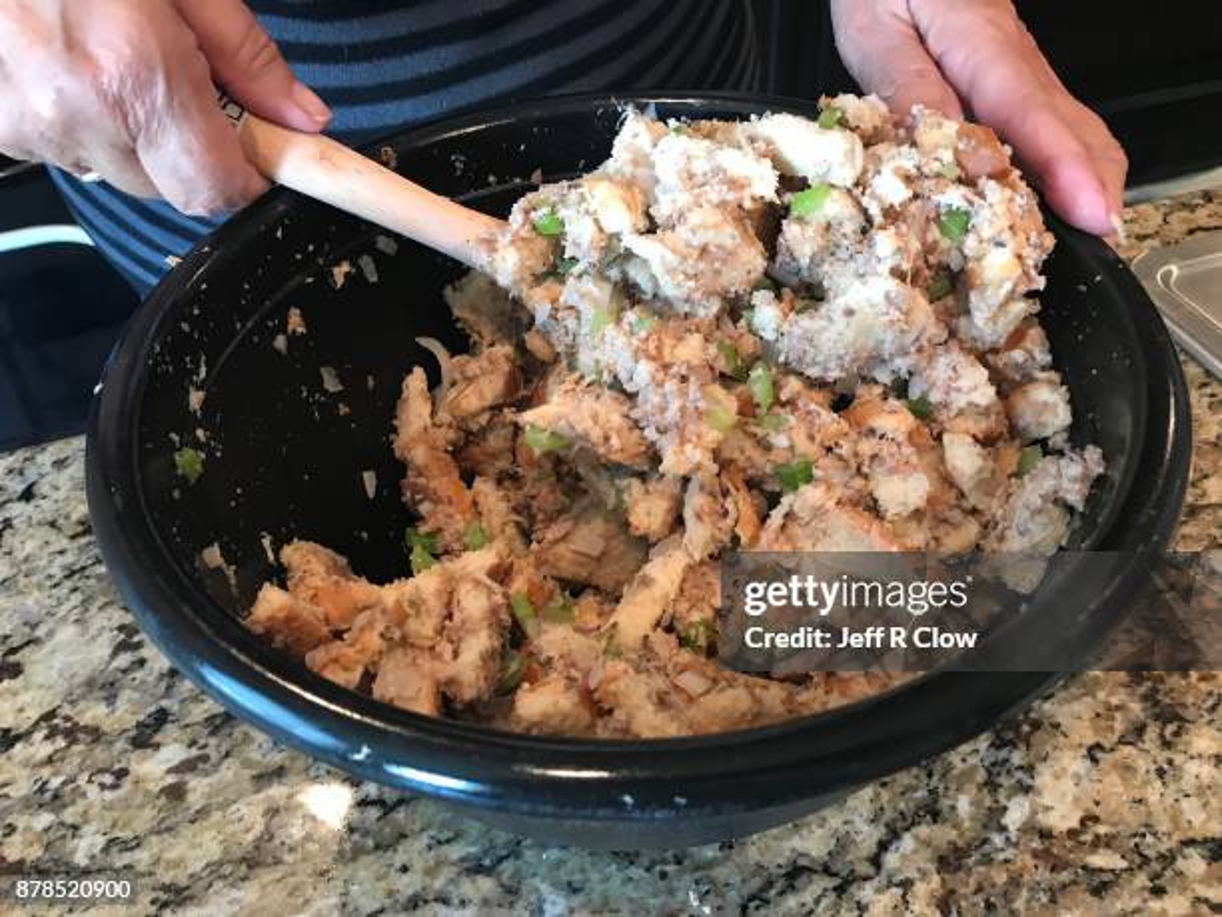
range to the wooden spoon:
66.1 cm
